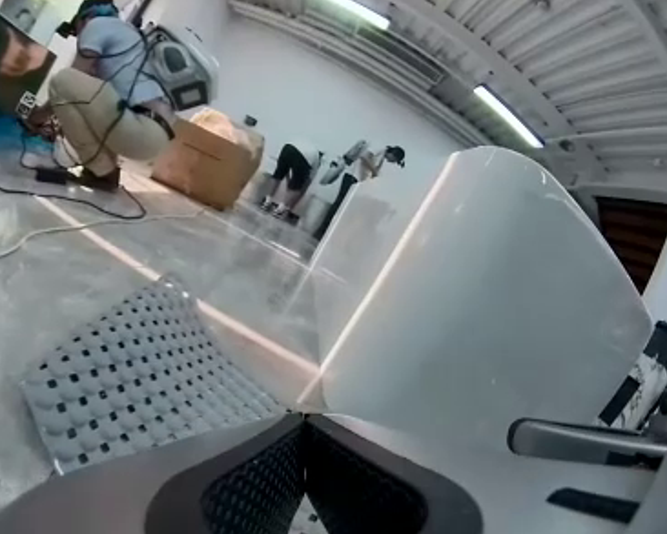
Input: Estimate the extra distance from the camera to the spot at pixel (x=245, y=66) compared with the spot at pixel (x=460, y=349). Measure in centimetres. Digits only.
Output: 306.8
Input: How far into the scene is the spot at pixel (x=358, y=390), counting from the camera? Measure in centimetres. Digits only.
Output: 48.3
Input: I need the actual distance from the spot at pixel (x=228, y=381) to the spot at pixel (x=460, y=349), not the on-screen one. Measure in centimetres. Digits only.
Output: 39.3
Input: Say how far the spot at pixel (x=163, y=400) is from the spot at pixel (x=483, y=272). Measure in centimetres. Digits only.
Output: 50.2
